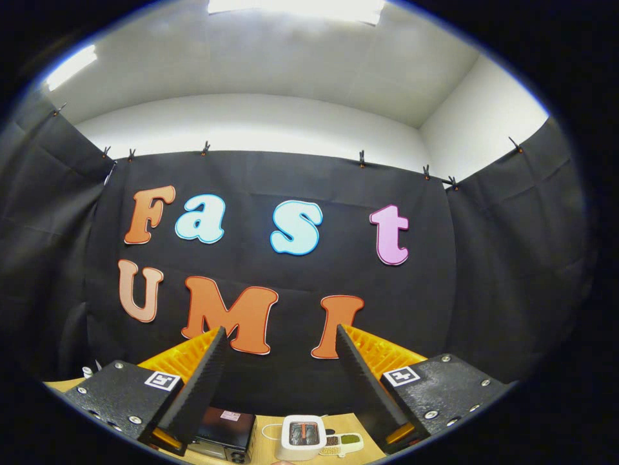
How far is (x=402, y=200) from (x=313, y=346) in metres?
0.78

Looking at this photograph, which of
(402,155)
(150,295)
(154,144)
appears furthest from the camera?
(402,155)

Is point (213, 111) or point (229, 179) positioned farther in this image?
point (213, 111)

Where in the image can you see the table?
[266, 432]

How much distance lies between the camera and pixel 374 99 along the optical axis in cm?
190.0

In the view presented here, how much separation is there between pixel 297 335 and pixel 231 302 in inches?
10.45

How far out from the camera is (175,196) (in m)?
0.78

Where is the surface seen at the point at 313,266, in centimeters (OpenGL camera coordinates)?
(1.6, -13.5, -73.3)

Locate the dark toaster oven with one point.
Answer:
(224, 434)

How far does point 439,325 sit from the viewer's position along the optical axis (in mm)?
704

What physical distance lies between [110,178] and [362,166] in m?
1.38

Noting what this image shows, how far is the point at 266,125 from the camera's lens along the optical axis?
1.75 metres

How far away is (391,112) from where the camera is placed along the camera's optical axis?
2070 millimetres

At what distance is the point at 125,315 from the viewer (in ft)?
1.93

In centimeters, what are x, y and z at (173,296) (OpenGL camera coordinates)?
(-49.8, -27.0, -63.0)

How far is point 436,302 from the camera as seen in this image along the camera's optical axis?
740mm

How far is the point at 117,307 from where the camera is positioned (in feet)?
1.93

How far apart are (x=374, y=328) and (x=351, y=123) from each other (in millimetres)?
2176

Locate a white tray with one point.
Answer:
(302,436)

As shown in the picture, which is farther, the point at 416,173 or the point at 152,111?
the point at 152,111
